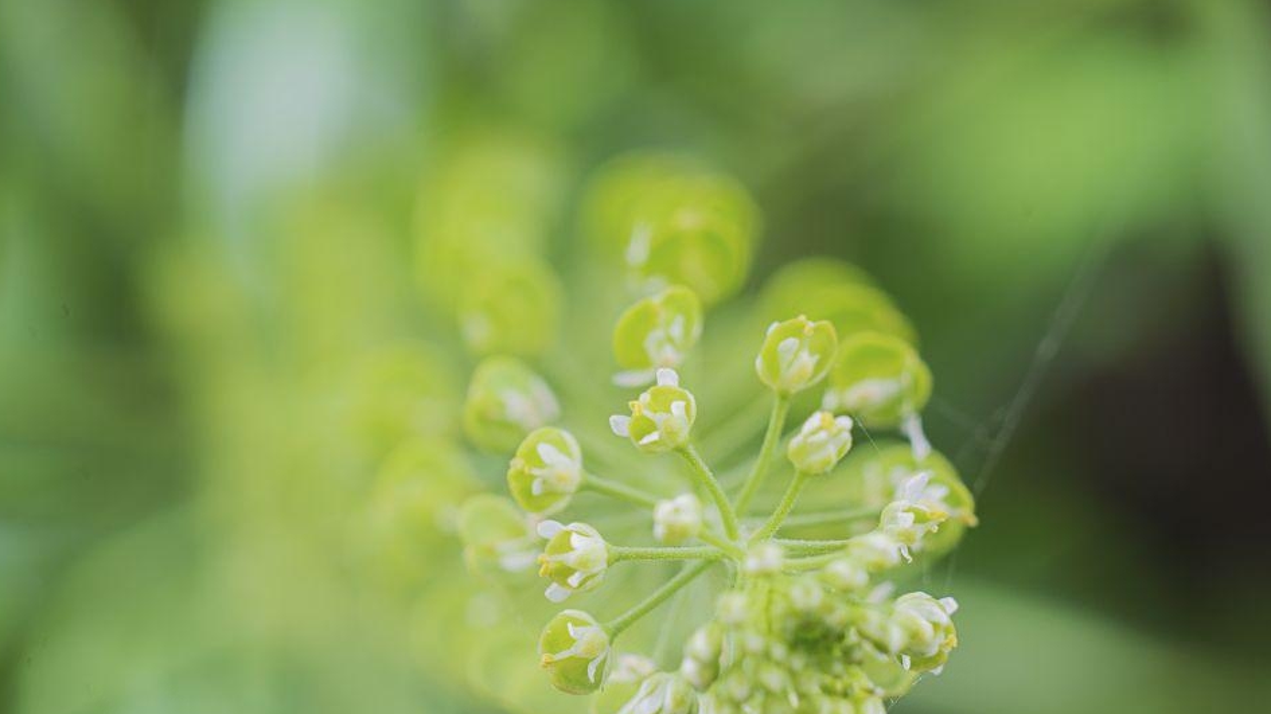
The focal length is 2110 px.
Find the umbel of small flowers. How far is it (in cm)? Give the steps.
Pixel: (743, 558)
Edge pixels: (470, 425), (955, 642)
Apparent size = √((955 - 470)² + (642 - 425)²) = 531 px
True size ≈ 2.3 cm
Distance from the camera = focal length × true size / apparent size = 2110 × 2.3 / 531 = 9.1 cm
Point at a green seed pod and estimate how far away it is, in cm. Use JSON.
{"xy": [511, 309], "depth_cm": 11.4}
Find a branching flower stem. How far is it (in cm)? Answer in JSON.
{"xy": [764, 453], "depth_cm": 9.5}
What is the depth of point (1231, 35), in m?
0.15
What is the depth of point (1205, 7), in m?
0.15
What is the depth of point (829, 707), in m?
0.09
